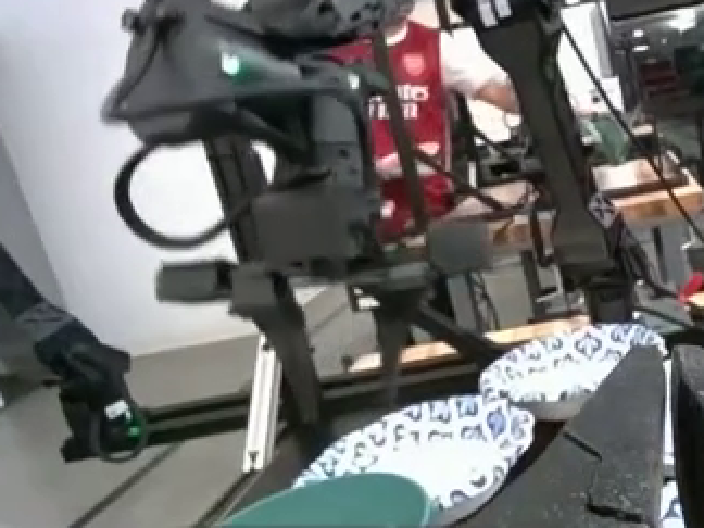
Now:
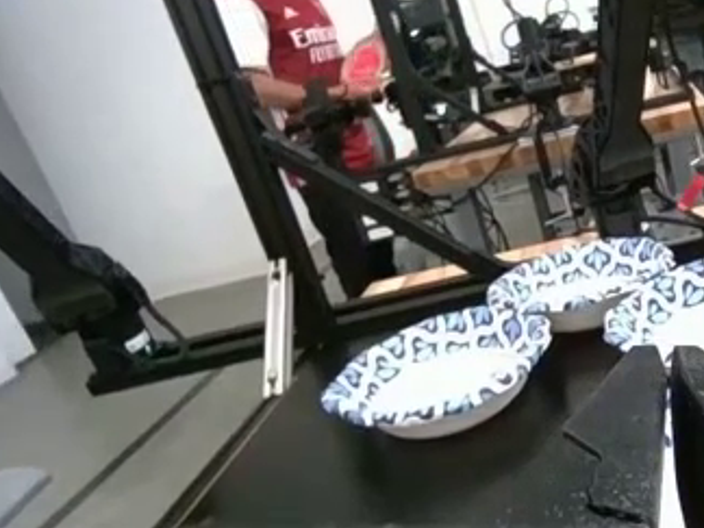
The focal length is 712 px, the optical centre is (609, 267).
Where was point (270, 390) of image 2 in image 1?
[250, 464]
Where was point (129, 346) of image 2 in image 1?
[108, 411]
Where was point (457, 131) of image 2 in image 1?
[453, 204]
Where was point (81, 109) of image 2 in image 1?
[82, 164]
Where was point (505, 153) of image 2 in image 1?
[499, 229]
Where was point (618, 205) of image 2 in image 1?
[611, 292]
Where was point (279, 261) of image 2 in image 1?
[268, 334]
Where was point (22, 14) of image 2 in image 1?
[36, 70]
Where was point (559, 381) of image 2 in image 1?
hidden
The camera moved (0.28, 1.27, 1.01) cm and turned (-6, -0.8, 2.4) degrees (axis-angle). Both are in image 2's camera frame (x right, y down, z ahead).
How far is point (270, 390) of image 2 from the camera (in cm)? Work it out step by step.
Match in image 1: (250, 464)
Lens distortion: small
With the camera's turn undone = (250, 464) rotated by (6, 0.8, -2.4) degrees = (277, 399)
Shift in y = 399 − 390 = 9 px, too small to triangulate
Estimated depth ≈ 71.5 cm
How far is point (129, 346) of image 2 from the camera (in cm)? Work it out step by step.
Match in image 1: (108, 411)
Lens distortion: too large to triangulate
Estimated depth ≈ 84.6 cm
